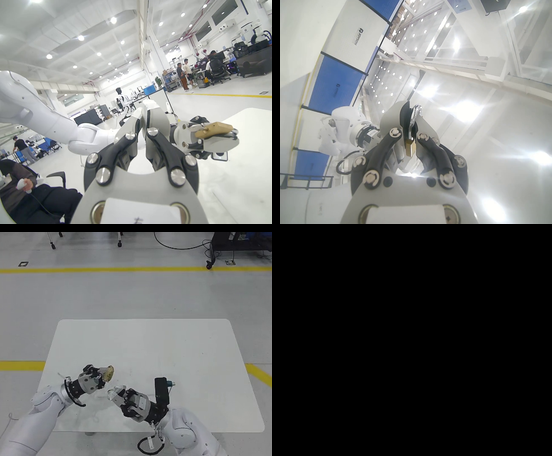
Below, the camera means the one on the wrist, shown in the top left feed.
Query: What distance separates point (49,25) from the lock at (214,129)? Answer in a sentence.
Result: The 3D distance between point (49,25) and the lock at (214,129) comes to 4.00 metres.
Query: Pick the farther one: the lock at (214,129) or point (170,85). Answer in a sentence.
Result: Out of the lock at (214,129) and point (170,85), the one further from the camera is point (170,85).
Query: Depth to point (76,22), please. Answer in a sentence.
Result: From the lens, point (76,22) is about 2.71 metres away.
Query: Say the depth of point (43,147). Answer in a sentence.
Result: The camera sees point (43,147) at a depth of 4.21 metres.
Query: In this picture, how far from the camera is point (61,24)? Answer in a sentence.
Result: The scene depth at point (61,24) is 2.51 metres.
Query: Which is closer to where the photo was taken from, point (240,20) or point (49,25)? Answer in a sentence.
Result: In the comparison between point (240,20) and point (49,25), the closer to the camera is point (49,25).
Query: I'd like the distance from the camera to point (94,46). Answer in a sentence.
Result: In camera coordinates, point (94,46) has a depth of 4.02 metres.
